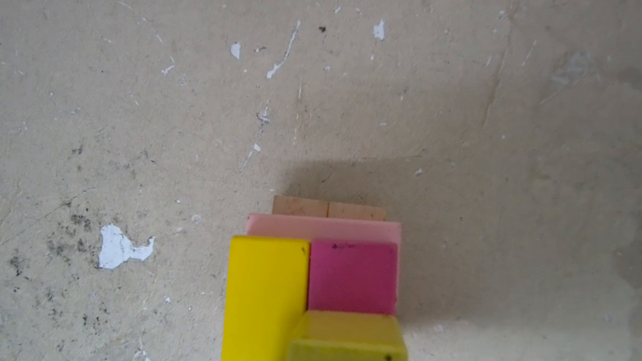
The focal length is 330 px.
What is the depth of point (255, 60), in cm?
16.3
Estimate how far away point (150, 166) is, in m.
0.17
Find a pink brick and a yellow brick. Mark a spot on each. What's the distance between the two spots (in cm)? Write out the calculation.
Pink brick: pixel (351, 269), depth: about 11.0 cm
Yellow brick: pixel (348, 353), depth: about 7.8 cm
Difference in the image plane: about 1.4 cm
Depth difference = 11.0 - 7.8 = 3.2 cm
Total distance = sqrt(difference in the image plane^2 + depth difference^2) = sqrt(1.4^2 + 3.2^2) = 3.5 cm
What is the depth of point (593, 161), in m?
0.14
